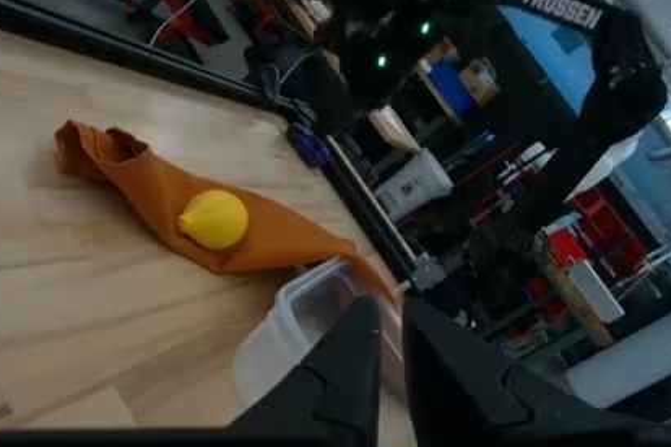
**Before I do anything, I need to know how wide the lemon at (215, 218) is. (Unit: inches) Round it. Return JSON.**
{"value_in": 2}

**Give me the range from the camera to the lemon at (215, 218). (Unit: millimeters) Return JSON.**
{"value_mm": 376}

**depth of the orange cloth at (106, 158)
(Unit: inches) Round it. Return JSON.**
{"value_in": 13}

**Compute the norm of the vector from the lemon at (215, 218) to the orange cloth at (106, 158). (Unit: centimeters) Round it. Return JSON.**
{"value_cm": 9}

